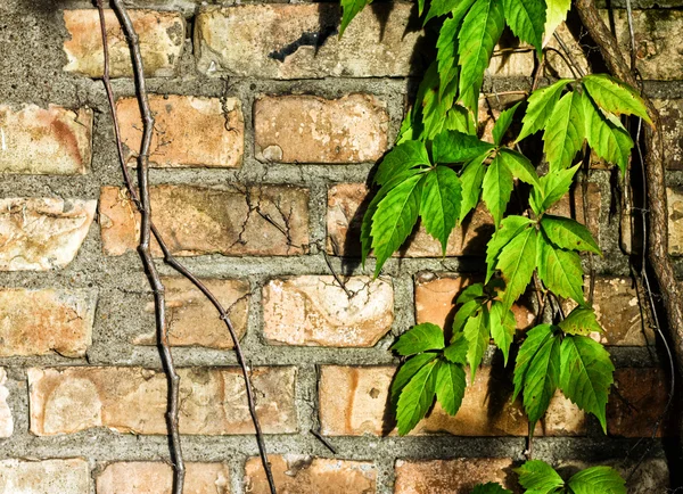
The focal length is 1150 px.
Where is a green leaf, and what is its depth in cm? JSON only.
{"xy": [586, 375], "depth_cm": 104.5}
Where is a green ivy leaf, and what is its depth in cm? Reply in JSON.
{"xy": [395, 219], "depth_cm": 102.9}
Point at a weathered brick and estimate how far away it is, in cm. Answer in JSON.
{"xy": [150, 398], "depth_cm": 110.2}
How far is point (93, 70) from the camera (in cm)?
109.0
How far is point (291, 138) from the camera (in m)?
1.09
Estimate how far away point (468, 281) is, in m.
1.10
